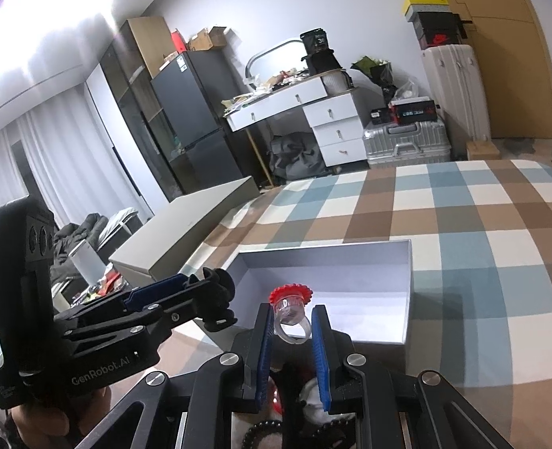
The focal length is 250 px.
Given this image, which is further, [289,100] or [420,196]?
[289,100]

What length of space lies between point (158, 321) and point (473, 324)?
0.23 metres

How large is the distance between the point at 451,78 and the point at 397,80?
1.842 ft

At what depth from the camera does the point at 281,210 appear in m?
0.50

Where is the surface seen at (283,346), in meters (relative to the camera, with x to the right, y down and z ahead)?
(0.005, 0.090, 0.166)

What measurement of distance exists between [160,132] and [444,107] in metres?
2.50

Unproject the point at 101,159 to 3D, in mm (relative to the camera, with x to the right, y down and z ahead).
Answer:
(-2344, -927, 2606)

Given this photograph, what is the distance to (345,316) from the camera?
21.6 centimetres

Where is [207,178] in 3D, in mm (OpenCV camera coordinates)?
(-640, -431, 2209)

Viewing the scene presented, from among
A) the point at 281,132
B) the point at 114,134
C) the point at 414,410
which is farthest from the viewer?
the point at 114,134

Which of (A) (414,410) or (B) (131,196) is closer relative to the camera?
(A) (414,410)

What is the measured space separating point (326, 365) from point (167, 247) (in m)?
0.46

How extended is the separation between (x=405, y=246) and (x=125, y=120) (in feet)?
10.23

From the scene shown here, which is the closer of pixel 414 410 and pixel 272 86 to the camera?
pixel 414 410

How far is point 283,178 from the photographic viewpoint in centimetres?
205.9

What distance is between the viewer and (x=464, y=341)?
0.14m

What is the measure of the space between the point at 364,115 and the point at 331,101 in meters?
0.25

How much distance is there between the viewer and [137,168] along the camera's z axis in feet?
8.81

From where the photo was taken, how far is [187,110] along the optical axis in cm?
184.8

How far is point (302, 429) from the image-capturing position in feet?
0.43

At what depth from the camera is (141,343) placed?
0.298 feet

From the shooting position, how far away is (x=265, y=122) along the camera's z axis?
2136mm

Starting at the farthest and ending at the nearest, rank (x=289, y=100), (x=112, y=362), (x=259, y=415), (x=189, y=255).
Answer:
1. (x=289, y=100)
2. (x=189, y=255)
3. (x=259, y=415)
4. (x=112, y=362)
